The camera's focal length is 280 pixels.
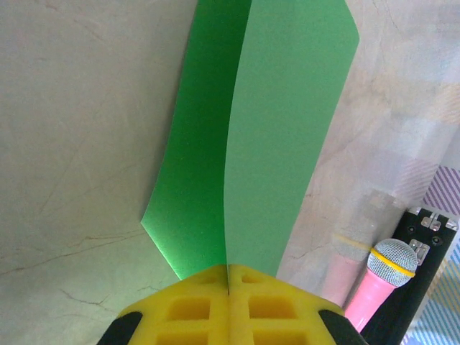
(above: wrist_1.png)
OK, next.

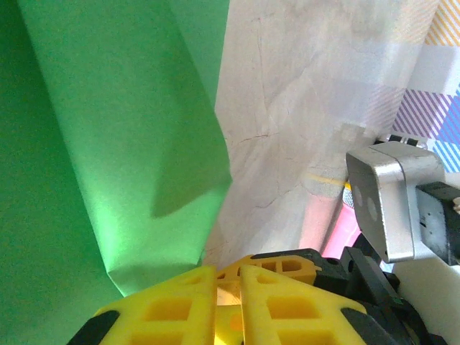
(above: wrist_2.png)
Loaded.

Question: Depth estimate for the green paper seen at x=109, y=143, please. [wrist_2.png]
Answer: 0.075 m.

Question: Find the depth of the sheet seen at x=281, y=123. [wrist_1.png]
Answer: Around 0.130 m.

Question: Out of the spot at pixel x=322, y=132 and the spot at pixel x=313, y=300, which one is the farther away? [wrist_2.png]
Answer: The farther one is the spot at pixel x=322, y=132.

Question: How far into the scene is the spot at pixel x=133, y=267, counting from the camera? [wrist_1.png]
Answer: Somewhere near 0.099 m.

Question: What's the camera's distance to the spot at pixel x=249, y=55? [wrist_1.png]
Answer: Depth: 0.102 m.

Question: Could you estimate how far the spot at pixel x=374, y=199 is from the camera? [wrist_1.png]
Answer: Approximately 0.289 m.

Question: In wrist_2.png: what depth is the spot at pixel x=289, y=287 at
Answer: Somewhere near 0.073 m.

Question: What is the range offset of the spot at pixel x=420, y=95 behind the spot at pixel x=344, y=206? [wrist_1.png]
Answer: 0.043 m farther.

